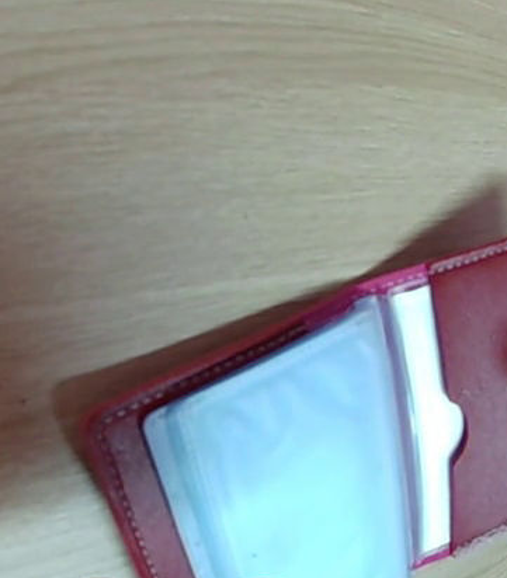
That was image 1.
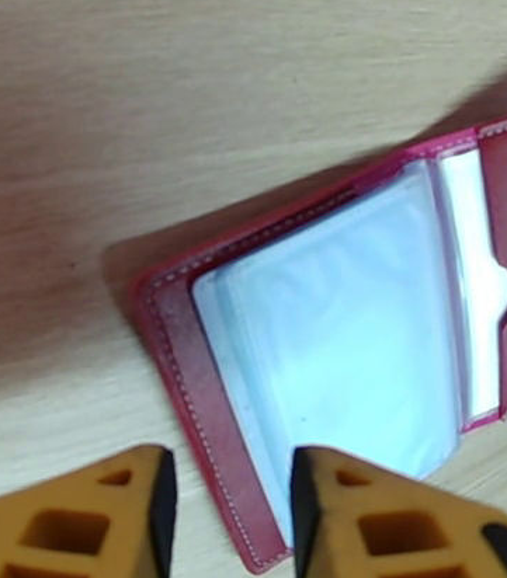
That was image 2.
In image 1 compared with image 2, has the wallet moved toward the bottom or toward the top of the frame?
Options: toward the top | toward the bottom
toward the bottom
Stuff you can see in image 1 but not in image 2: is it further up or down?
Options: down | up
up
